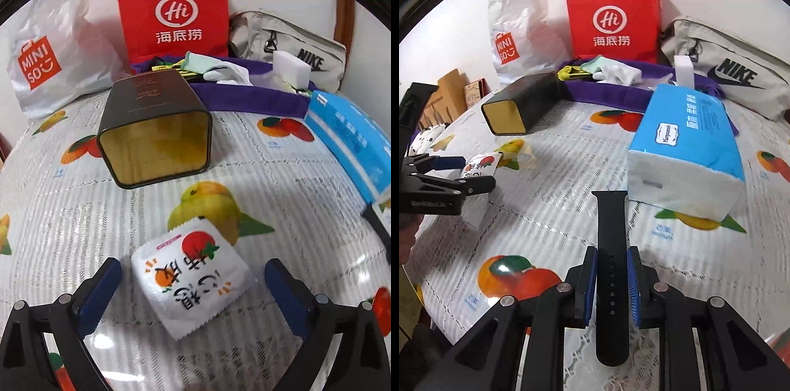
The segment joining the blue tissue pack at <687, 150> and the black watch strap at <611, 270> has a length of 0.10 meters.
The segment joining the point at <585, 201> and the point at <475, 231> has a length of 0.12 meters.
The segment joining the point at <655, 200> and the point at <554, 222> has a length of 0.09 meters.
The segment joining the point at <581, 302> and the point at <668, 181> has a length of 0.10 meters.
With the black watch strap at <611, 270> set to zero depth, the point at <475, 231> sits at 0.04 meters.
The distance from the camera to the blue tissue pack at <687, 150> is 0.11 meters.
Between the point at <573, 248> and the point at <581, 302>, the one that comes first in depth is the point at <581, 302>.
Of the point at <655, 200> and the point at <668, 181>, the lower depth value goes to the point at <668, 181>.
